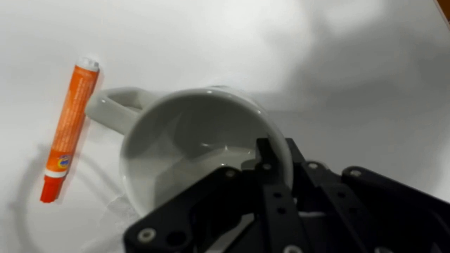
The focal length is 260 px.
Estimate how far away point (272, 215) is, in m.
0.086
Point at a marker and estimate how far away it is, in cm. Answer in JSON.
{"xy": [70, 130], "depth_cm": 21.5}
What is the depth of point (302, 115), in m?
0.230
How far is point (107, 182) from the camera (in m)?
0.239
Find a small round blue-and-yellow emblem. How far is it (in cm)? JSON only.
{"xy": [64, 161], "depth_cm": 22.1}
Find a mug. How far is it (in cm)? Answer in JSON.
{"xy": [207, 123], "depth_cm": 21.5}
